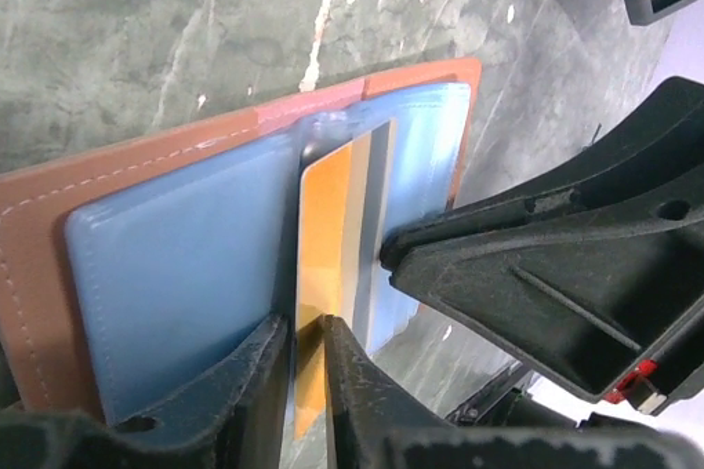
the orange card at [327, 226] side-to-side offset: Left: 1 mm.
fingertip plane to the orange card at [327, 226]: 16 mm.
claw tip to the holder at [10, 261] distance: 86 mm.
